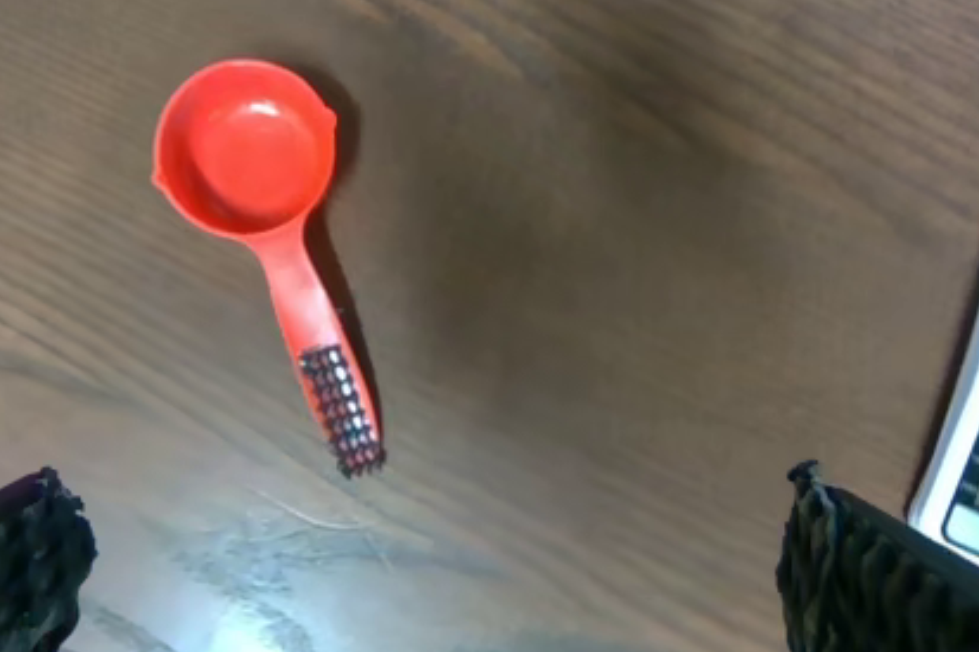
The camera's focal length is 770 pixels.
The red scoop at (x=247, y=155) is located 0.229m from the end effector's fingertips.
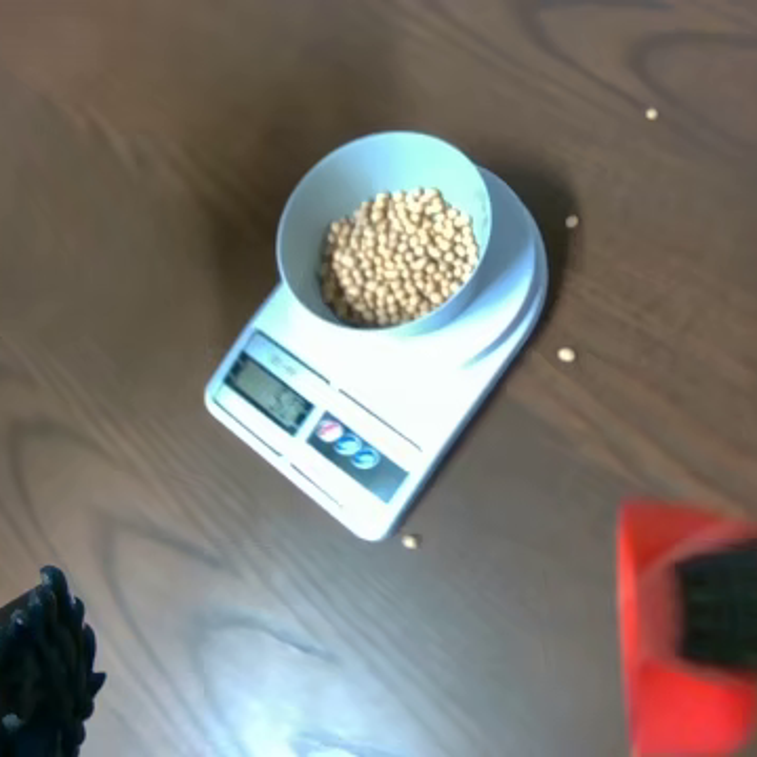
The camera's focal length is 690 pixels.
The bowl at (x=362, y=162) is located 0.338m from the end effector's fingertips.
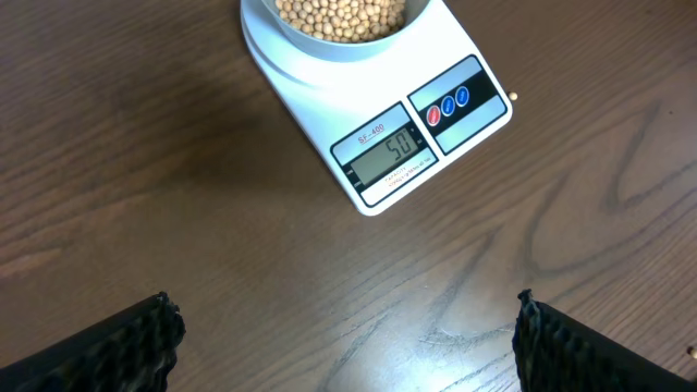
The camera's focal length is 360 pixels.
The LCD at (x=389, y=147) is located 0.190m from the end effector's fingertips.
